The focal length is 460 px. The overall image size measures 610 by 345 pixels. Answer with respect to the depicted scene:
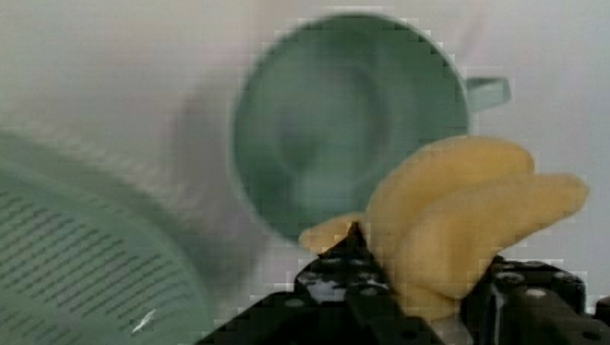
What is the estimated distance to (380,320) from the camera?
9.2 cm

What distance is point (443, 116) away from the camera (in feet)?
0.894

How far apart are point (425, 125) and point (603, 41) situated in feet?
0.442

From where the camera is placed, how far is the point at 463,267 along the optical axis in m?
0.129

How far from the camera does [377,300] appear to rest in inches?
4.27

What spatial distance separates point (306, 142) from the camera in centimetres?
29.2

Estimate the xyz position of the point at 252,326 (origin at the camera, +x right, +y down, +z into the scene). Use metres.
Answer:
(-0.011, 0.032, 0.098)

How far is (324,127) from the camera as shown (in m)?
0.292

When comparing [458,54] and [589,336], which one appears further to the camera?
[458,54]

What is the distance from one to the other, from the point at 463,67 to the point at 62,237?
0.849ft

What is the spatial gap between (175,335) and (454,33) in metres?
0.250

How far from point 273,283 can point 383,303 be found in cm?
20.4

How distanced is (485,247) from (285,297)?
6.1 centimetres

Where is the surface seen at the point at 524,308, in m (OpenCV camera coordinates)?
(0.052, 0.032, 0.110)

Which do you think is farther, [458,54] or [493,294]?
[458,54]

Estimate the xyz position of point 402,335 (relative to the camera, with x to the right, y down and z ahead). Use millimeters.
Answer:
(18, 30, 87)

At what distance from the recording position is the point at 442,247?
0.130 m

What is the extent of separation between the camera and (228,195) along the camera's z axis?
0.298m

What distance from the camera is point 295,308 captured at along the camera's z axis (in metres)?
0.106

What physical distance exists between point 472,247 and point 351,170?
0.162m

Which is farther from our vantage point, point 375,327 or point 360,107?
point 360,107

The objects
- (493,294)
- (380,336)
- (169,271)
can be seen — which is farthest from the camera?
(169,271)

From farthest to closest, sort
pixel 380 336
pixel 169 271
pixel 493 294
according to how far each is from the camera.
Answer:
pixel 169 271 > pixel 493 294 > pixel 380 336
